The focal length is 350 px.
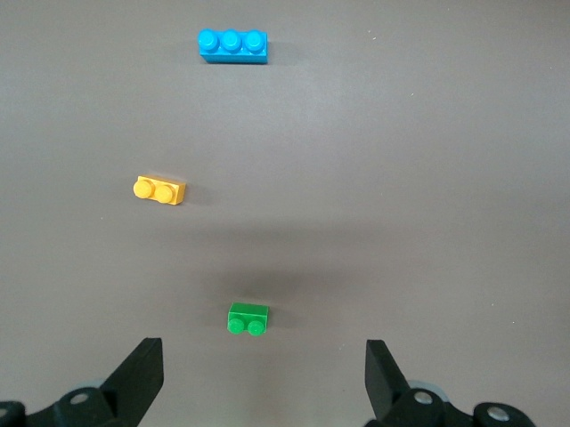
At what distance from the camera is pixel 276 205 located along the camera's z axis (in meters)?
0.561

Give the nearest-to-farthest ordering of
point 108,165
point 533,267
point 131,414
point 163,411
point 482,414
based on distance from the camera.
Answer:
point 482,414 → point 131,414 → point 108,165 → point 533,267 → point 163,411

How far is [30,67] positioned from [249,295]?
0.490 metres

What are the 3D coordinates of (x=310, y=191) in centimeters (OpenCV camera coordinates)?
(3.6, -4.1, 55.7)

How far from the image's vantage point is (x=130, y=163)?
546 mm

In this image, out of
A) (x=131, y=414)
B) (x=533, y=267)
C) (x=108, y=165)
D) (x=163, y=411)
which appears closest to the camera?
(x=131, y=414)

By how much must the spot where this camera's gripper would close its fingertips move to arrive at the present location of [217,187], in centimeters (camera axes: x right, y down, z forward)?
(-10.2, -11.1, 39.1)

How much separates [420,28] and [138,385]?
573 millimetres

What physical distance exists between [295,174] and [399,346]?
0.358 metres

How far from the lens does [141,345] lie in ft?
0.611

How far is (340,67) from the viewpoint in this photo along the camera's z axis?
0.519 m

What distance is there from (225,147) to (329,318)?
339 millimetres

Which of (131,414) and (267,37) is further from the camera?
(267,37)

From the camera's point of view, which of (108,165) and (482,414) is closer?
(482,414)

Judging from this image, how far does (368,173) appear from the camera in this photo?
551mm

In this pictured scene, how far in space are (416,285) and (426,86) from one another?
32.3 centimetres

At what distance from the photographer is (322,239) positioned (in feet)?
1.879

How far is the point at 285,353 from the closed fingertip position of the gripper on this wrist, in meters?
0.485

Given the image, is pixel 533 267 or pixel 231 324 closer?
pixel 231 324

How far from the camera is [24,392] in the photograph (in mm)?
627

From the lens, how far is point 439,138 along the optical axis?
1.775ft

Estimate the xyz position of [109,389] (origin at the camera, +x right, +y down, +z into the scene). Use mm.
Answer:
(-59, 57, 113)

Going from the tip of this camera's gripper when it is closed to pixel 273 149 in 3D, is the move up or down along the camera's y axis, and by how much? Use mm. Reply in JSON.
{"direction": "up", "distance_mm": 170}

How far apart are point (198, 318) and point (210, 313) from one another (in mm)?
24

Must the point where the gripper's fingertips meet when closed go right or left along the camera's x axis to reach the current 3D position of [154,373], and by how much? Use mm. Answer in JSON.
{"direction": "left", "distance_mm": 44}

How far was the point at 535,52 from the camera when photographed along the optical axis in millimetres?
516

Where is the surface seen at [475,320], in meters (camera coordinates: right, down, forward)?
(0.330, 0.182, 0.604)
